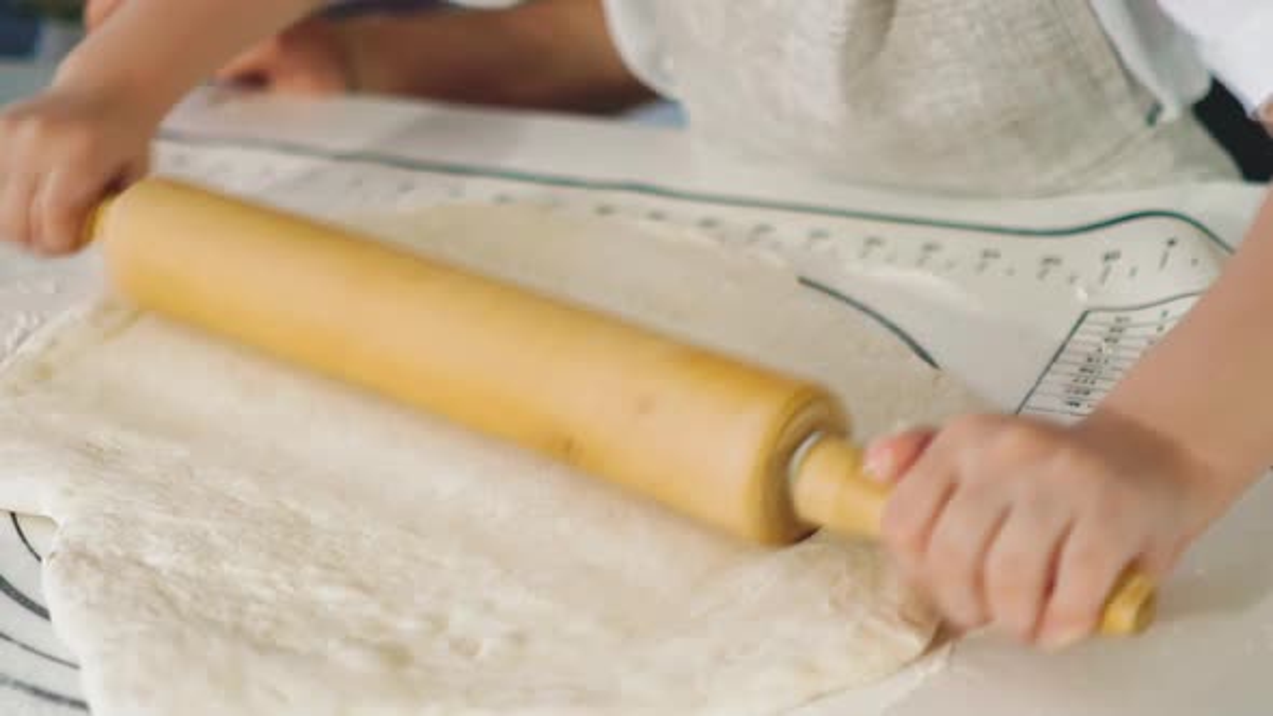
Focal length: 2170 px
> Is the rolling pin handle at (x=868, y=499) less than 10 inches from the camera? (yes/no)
no
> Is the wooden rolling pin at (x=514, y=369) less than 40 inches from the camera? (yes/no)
yes
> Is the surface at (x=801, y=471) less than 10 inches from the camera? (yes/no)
no
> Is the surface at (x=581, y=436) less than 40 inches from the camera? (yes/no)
yes
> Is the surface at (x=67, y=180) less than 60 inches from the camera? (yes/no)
yes
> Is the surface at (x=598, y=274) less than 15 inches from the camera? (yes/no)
no
